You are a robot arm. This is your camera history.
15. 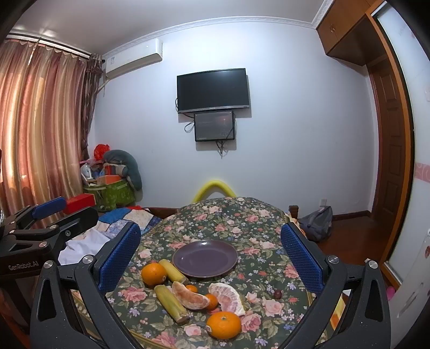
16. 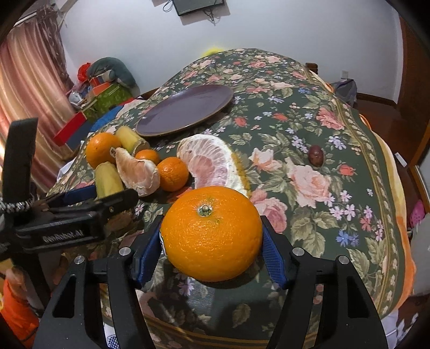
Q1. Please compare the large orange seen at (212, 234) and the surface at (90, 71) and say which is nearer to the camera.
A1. The large orange seen at (212, 234)

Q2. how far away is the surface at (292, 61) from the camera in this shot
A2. 42.3 cm

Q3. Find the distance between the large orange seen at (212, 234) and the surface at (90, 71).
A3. 205.5 cm

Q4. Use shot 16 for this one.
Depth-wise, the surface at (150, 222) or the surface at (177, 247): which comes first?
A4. The surface at (177, 247)

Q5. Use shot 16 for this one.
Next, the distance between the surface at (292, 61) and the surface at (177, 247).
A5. 63.6 cm

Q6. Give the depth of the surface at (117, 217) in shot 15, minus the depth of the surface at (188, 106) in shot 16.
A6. 76.7 cm

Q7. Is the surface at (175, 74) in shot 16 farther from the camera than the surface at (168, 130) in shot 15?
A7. No

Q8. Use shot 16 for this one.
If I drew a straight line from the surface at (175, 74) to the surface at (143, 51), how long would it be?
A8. 42.3 cm

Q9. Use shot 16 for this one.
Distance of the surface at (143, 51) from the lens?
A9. 116.4 cm

